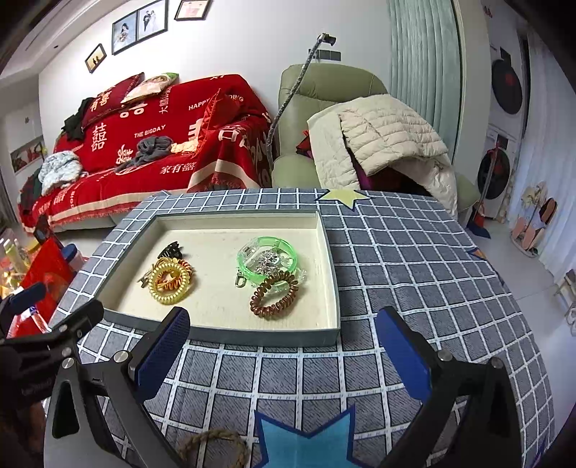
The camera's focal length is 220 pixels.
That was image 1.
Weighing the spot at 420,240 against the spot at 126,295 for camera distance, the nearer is the spot at 126,295.
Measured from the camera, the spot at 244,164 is 91.5 cm away.
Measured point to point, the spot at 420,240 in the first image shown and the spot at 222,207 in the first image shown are 38.2 cm apart.
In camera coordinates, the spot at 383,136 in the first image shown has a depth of 56.9 cm.
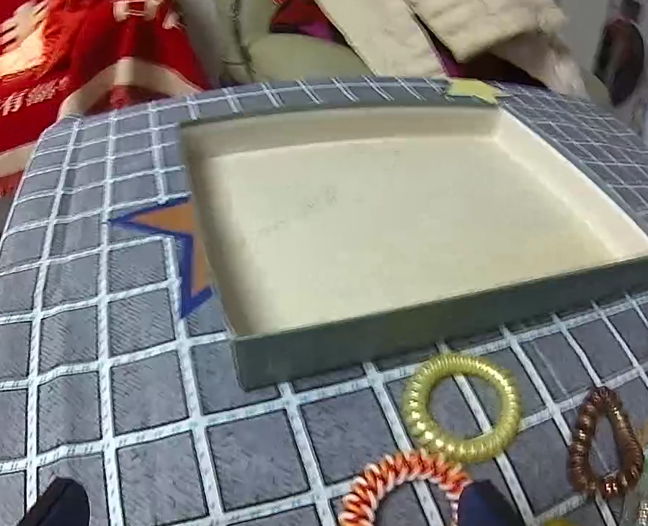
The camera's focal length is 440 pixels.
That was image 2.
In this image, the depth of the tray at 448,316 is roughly 19.4 cm.
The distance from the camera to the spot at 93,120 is 40.2 cm.
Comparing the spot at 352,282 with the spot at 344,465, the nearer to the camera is the spot at 344,465.
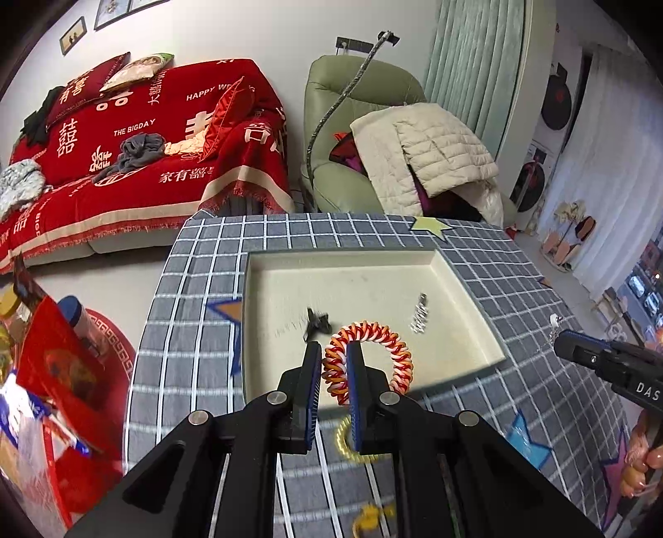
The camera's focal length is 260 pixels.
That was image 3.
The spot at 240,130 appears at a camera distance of 74.5 cm.
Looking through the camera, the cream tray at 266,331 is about 27.7 cm away.
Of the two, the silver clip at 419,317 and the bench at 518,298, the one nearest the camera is the silver clip.
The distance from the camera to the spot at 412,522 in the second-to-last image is 14.6 cm.
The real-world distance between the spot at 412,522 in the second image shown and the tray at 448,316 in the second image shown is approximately 9.0 cm.
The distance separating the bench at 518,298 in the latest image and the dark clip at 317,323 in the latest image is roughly 37.3 cm.
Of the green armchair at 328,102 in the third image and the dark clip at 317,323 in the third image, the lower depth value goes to the dark clip.
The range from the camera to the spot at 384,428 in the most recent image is 6.7 cm.
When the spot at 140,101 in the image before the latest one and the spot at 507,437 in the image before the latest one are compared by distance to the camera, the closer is the spot at 507,437 in the image before the latest one.
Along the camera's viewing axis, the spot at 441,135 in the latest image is 66.2 cm out.
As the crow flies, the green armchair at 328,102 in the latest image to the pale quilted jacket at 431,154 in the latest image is 66.6 cm.
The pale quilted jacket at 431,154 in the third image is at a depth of 65.5 cm.
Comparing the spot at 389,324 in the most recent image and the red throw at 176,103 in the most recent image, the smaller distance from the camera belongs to the spot at 389,324 in the most recent image.
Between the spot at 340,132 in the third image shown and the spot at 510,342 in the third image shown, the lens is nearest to the spot at 510,342 in the third image shown.
